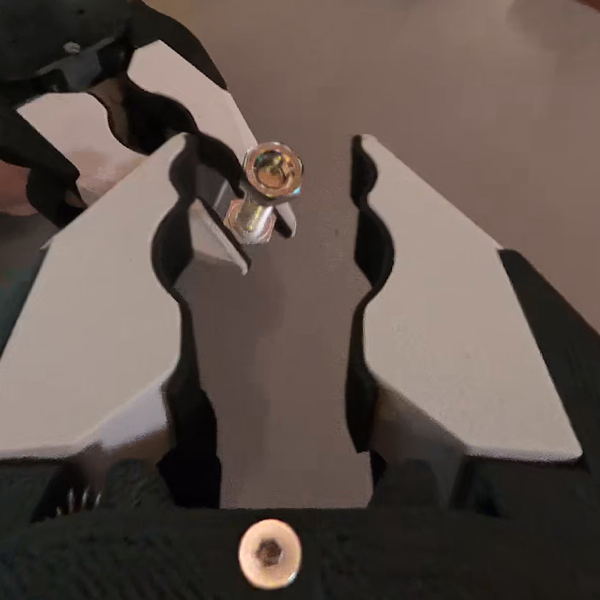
Give me the difference in range between the point at [325, 256] and the point at [521, 353], the first being farther. In centimeters, please. Answer: approx. 21.9 centimetres
Say the depth of the point at [166, 542]. In centimeters, please. Answer: approx. 5.7 centimetres
Is the point at [278, 83] further back in the scene than the point at [27, 393]? Answer: yes
Does the point at [16, 303] sit beyond the 21 centimetres mark from the camera? Answer: no
Q: distance between the point at [278, 83] and the point at [166, 542]? In centimeters, please. Answer: approx. 33.0 centimetres
